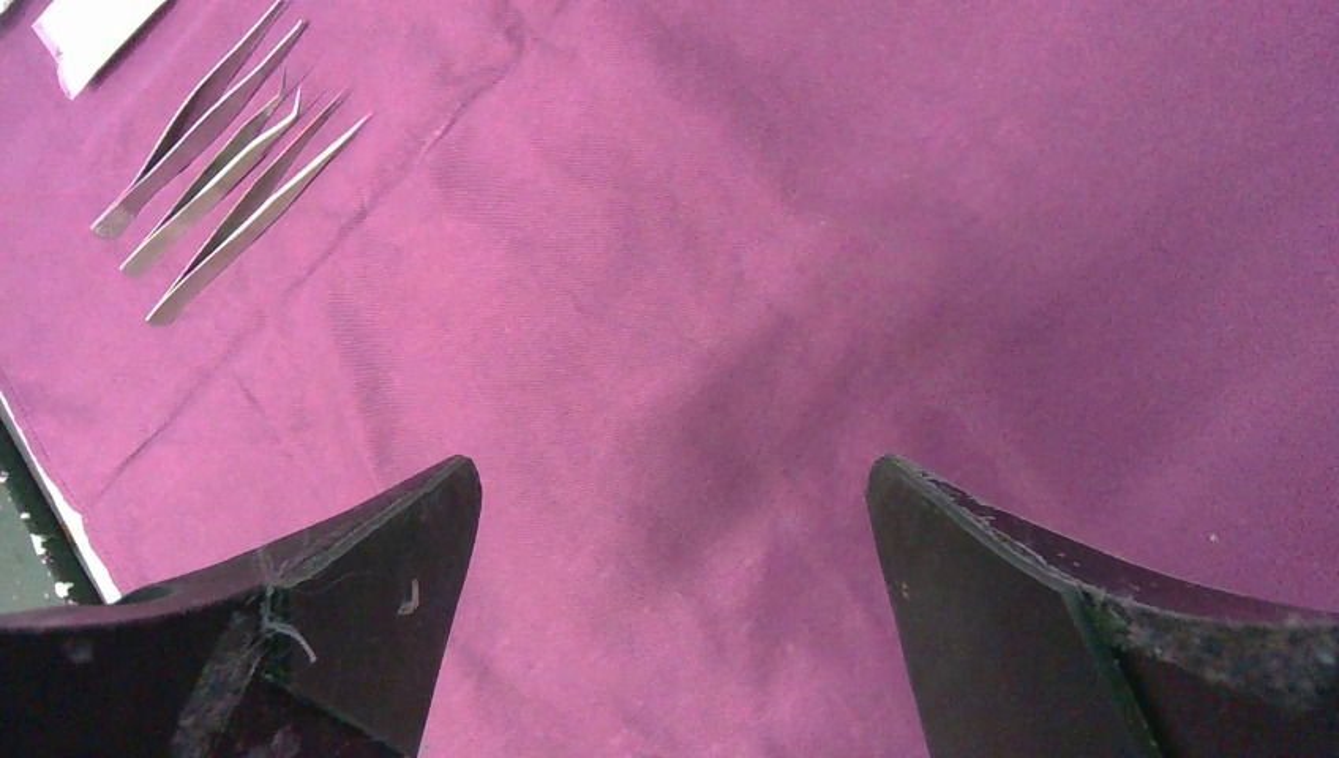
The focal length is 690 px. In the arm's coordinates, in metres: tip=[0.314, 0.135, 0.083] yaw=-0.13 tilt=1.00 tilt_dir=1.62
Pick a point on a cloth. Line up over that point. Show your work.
Cloth: pixel (712, 248)
Where the gripper would land: (737, 466)
Gap right in the image: about -0.007 m
Gap up in the image: about 0.073 m
Image right, in the arm's axes = (cos(yaw), sin(yaw)) = (cos(-0.13), sin(-0.13)) = (0.992, -0.130)
Image up, in the arm's axes = (-sin(yaw), cos(yaw)) = (0.130, 0.992)
Move = gap right * image right + gap up * image up = -0.007 * (0.992, -0.130) + 0.073 * (0.130, 0.992) = (0.003, 0.073) m
Goal = tip + move = (0.314, 0.135) + (0.003, 0.073) = (0.317, 0.208) m
Length of the move = sqrt(0.003^2 + 0.073^2) = 0.073 m
Lined up before moving (within 0.02 m)? 0.073 >= 0.02, so no
